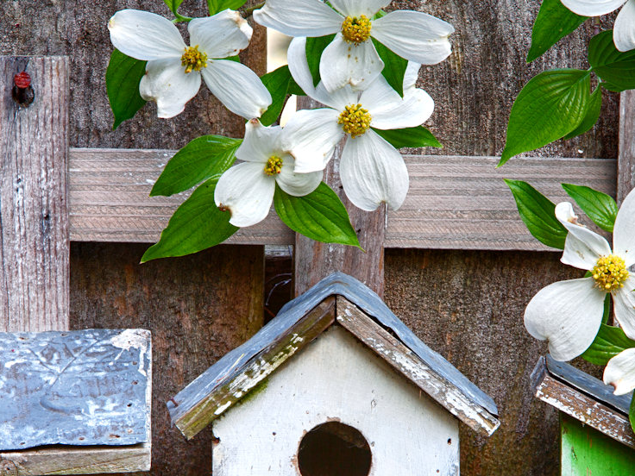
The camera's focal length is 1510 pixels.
Q1. How far is pixel column 400, row 109 from where the picture was taken? Round it.
A1. I'd say 0.67 meters.

Q2. What's the camera depth reading for the white dogwood flower at column 612, row 270? Round it.
A2. Somewhere near 0.66 meters.

Q3. How far from the camera would you say the peaked roof at column 304, row 331 is? Round it.
A3. It's about 0.68 meters away.

Q4. Is pixel column 321, row 319 less than 1 meter out from the lens?
A4. Yes

Q5. If I'm looking through this camera, how far away is pixel column 36, row 283? Round it.
A5. I'd say 0.74 meters.

Q6. At what distance from the camera does pixel column 628, row 367 appear? Round it.
A6. I'd estimate 0.67 meters.

